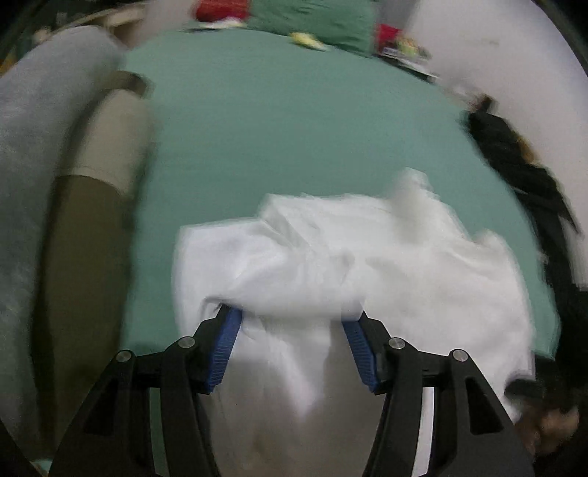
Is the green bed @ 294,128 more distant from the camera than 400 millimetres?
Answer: no
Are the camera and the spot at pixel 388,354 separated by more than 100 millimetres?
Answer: no
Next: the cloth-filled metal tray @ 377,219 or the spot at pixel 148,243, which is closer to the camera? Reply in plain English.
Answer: No cloth-filled metal tray in view, so I can't say.
